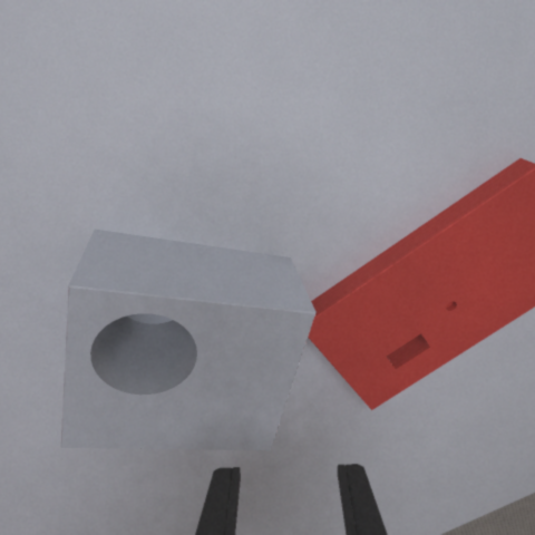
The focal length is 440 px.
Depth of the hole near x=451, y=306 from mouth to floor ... 3 mm
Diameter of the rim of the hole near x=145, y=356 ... 36 mm
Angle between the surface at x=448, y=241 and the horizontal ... 0°
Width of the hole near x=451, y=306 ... 6 mm
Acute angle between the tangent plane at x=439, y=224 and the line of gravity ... 1°
